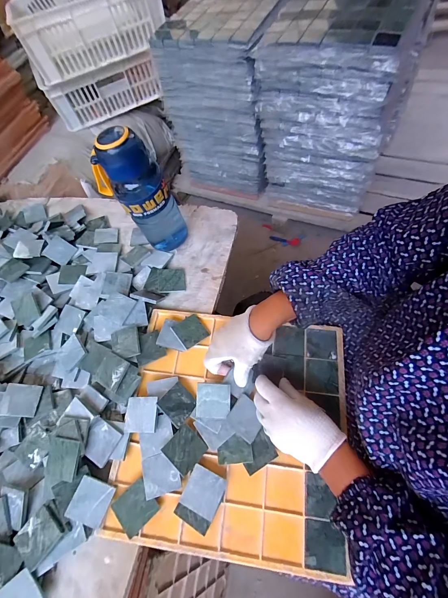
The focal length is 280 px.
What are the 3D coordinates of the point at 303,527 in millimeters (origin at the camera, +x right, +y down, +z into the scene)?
(104, 298, 359)

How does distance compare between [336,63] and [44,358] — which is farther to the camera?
[336,63]

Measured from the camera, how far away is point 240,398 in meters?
0.412

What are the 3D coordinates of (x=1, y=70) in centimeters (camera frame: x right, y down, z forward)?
(-65.9, -67.6, 81.7)

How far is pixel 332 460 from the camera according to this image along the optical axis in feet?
1.062

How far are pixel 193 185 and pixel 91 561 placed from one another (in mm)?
1217

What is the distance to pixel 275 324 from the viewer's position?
1.211 ft

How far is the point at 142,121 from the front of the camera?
3.522 feet

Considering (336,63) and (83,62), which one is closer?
(336,63)

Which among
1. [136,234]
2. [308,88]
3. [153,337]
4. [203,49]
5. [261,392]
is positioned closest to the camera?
[261,392]

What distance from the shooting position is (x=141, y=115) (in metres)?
1.074

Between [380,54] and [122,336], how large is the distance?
0.765 meters

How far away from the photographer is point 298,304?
0.355 m

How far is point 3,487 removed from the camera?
39.7 cm

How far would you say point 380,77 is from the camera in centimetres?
59.9

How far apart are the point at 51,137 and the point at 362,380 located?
121.1 cm

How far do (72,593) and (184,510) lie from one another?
6.61 inches

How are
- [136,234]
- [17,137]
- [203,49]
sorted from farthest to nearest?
[17,137]
[203,49]
[136,234]

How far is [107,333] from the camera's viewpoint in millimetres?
478

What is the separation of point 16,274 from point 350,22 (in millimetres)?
920

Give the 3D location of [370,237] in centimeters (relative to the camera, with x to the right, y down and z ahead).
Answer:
(19.9, -8.4, 37.4)

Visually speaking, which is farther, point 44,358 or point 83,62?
point 83,62

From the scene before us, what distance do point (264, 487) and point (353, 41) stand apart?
2.848 feet
